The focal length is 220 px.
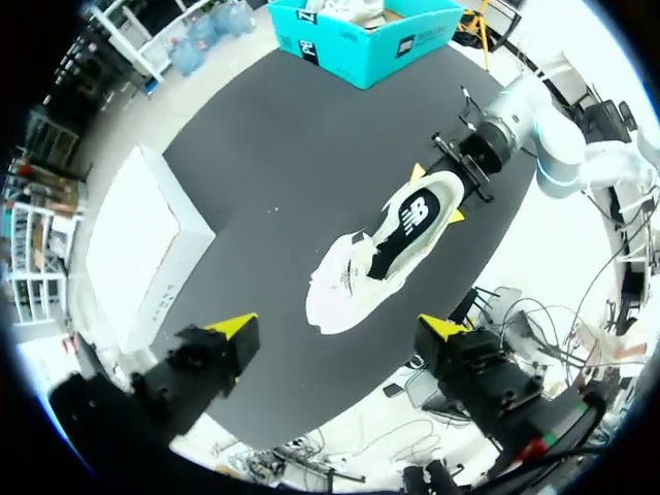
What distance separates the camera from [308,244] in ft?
1.159

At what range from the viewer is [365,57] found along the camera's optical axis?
0.880 feet

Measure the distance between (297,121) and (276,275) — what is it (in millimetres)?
291

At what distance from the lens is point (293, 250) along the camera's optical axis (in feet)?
1.162

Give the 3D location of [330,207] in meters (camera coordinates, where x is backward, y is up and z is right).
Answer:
(-0.355, 0.058, -0.007)

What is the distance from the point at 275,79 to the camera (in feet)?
1.238

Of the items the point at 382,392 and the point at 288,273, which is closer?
the point at 288,273

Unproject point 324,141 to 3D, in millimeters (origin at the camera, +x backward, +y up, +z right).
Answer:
(-363, 183, -19)

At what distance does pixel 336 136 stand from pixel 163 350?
24.37 inches

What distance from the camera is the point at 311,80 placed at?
0.373 meters

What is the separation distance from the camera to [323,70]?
0.373 meters

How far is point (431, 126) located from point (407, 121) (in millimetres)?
50

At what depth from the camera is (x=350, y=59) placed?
295 millimetres

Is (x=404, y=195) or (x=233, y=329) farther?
(x=404, y=195)

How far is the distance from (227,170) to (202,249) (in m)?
0.157

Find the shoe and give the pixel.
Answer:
(386, 241)

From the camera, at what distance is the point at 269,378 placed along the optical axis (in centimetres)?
34.4

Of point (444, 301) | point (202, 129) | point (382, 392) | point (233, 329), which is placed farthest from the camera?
point (382, 392)
